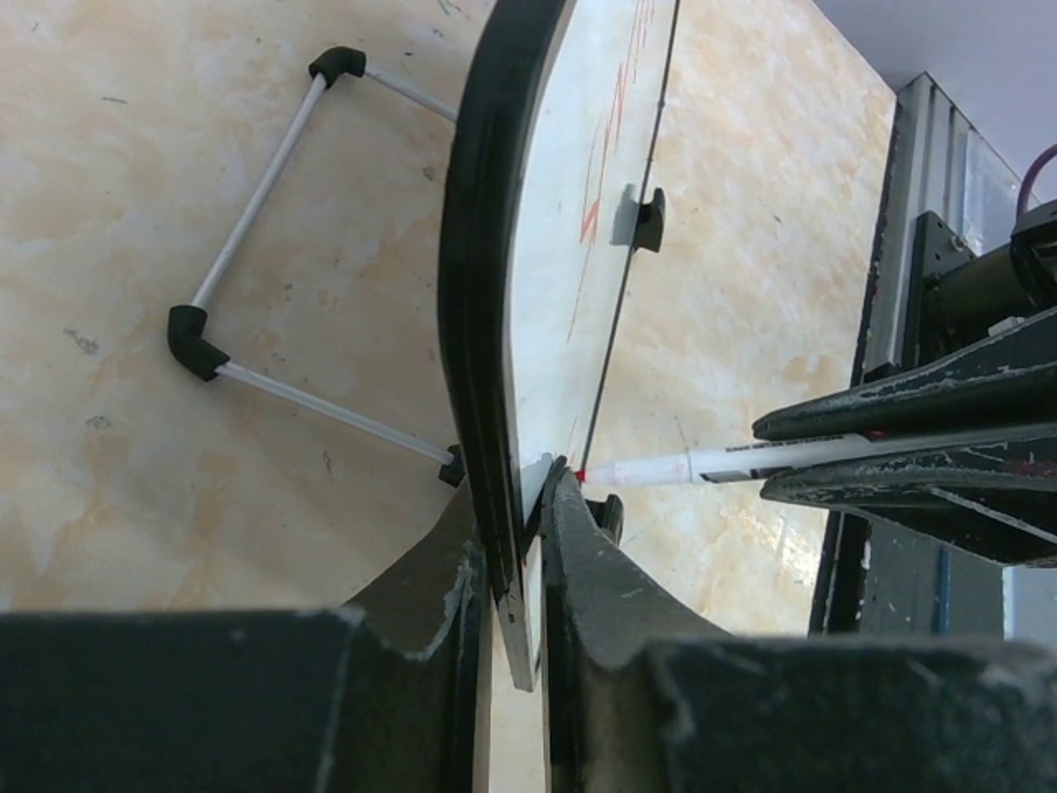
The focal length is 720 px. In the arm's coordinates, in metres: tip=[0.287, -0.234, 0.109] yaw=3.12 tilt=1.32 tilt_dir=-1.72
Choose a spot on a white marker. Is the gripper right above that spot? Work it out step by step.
White marker: at (739, 463)
Going straight down, the gripper lands at: (370, 570)
Gap right in the image ≈ 0.070 m
Gap up in the image ≈ 0.019 m
Image right, in the arm's axes = (cos(yaw), sin(yaw)) = (cos(3.12), sin(3.12)) = (-1.000, 0.022)
Image up, in the arm's axes = (-sin(yaw), cos(yaw)) = (-0.022, -1.000)
Move = gap right * image right + gap up * image up = 0.070 * (-1.000, 0.022) + 0.019 * (-0.022, -1.000) = (-0.070, -0.017) m
New position = tip + move = (0.287, -0.234) + (-0.070, -0.017) = (0.217, -0.251) m
Length of the move = sqrt((-0.070)^2 + (-0.017)^2) = 0.072 m
Lined up (within 0.02 m)? 0.072 >= 0.02, so no
